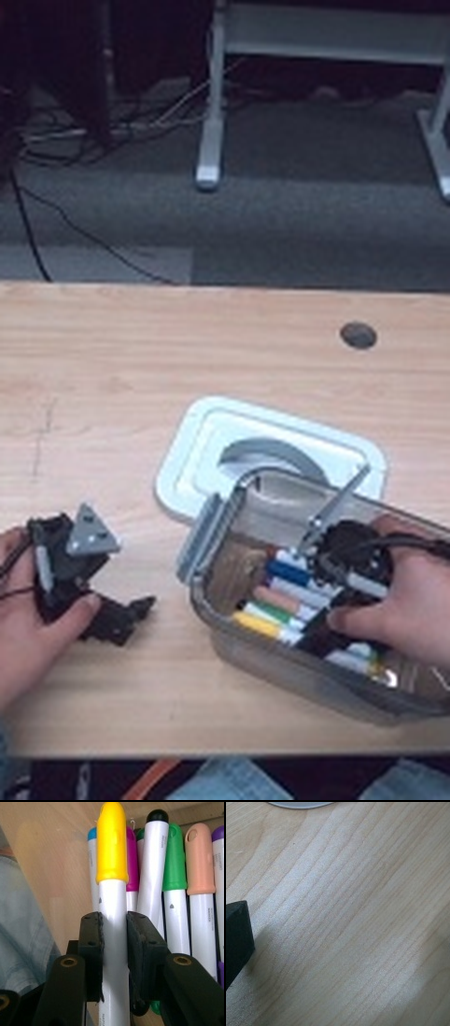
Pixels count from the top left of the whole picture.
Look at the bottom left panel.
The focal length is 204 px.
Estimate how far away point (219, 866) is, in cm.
12.9
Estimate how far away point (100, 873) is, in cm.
10.0
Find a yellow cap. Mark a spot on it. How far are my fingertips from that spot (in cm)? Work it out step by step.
Where the fingertips would meet: at (112, 926), depth ≈ 11.2 cm
Yellow cap: at (112, 872), depth ≈ 9.6 cm
Ahead = object depth - fingertip depth = 9.6 - 11.2 = -1.6 cm
Right of the fingertips ≈ -0.1 cm
Down from the fingertips ≈ -2.6 cm
Distance = sqrt(ahead^2 + right^2 + down^2) = sqrt((-1.6)^2 + (-0.1)^2 + (-2.6)^2) = 3.1 cm
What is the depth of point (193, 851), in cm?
13.2
